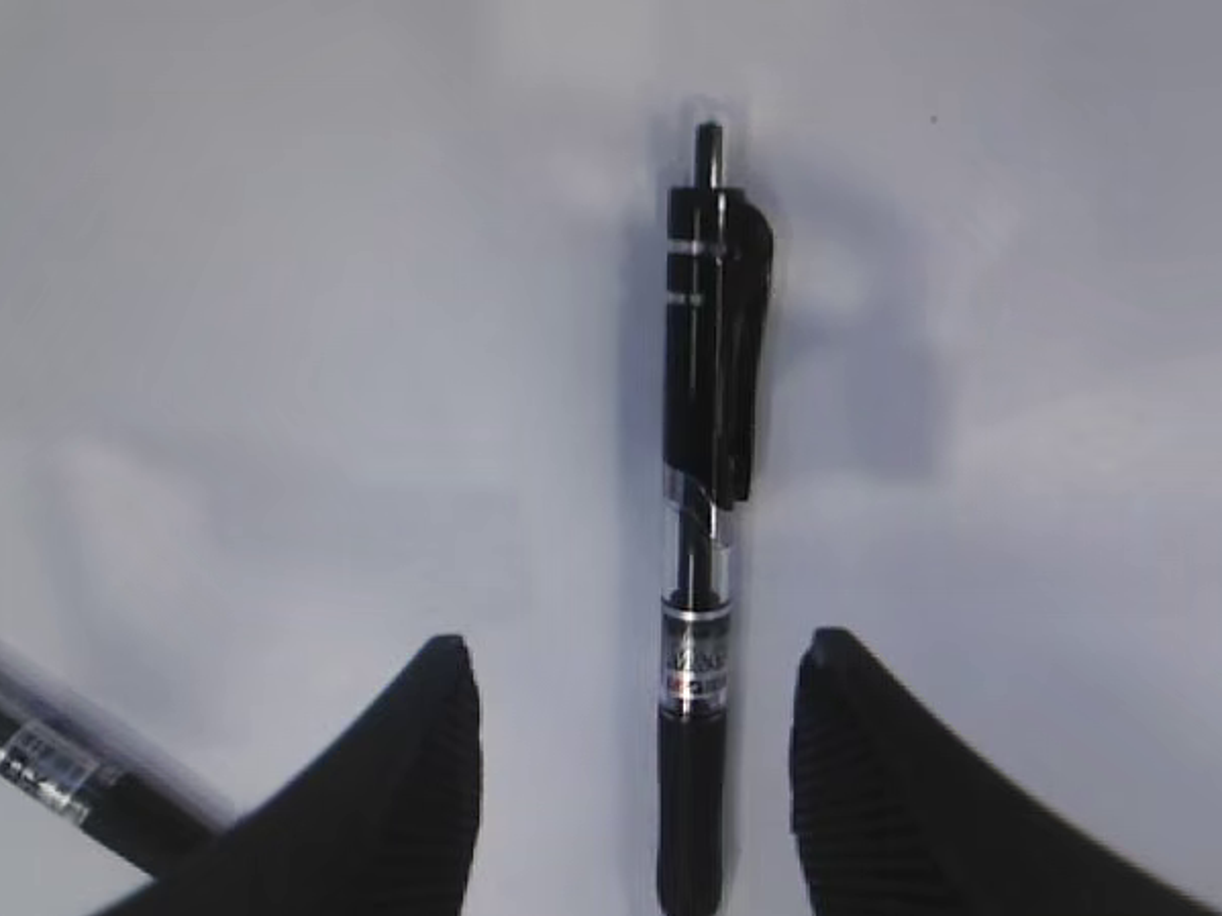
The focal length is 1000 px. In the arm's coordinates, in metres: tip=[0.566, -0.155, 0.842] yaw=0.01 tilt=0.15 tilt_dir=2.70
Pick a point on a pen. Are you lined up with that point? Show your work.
Pen: at (37, 749)
Spot straight below the gripper: (660, 520)
Gap right in the image ~ -0.113 m
Gap up in the image ~ -0.050 m
Image right, in the arm's axes = (cos(yaw), sin(yaw)) = (cos(0.01), sin(0.01)) = (1.000, 0.010)
Image up, in the arm's axes = (-sin(yaw), cos(yaw)) = (-0.010, 1.000)
Move = gap right * image right + gap up * image up = -0.113 * (1.000, 0.010) + (-0.050) * (-0.010, 1.000) = (-0.113, -0.051) m
Target = tip + move = (0.566, -0.155) + (-0.113, -0.051) = (0.453, -0.206) m
Length of the move = sqrt((-0.113)**2 + (-0.051)**2) = 0.124 m
Lined up (within 0.02 m)? 0.124 >= 0.02, so no
